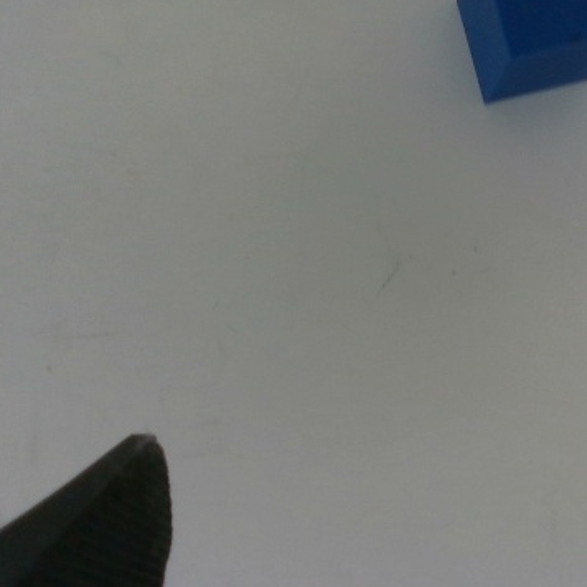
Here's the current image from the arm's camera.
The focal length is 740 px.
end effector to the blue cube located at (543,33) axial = 20 cm
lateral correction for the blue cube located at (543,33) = Right
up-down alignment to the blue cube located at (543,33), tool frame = Up: 6 cm
